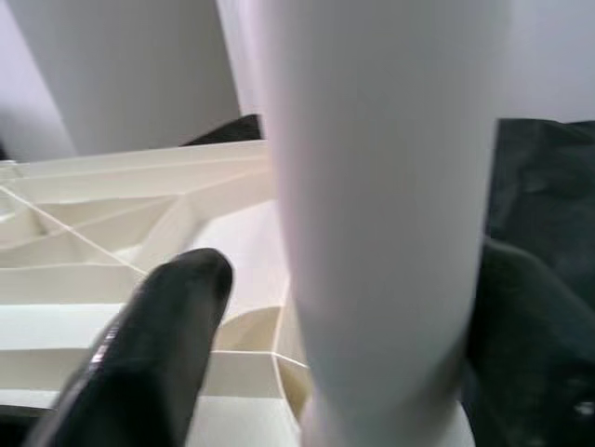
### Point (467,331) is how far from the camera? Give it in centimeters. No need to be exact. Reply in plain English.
The camera sees point (467,331) at a depth of 7 centimeters.

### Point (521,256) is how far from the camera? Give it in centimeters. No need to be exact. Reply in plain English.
The camera sees point (521,256) at a depth of 7 centimeters.

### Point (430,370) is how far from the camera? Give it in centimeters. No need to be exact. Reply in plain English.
The camera sees point (430,370) at a depth of 7 centimeters.

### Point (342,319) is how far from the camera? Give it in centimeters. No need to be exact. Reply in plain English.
The camera sees point (342,319) at a depth of 6 centimeters.

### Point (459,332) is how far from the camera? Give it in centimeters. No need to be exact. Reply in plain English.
The camera sees point (459,332) at a depth of 7 centimeters.

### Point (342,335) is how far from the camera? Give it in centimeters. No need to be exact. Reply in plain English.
The camera sees point (342,335) at a depth of 6 centimeters.

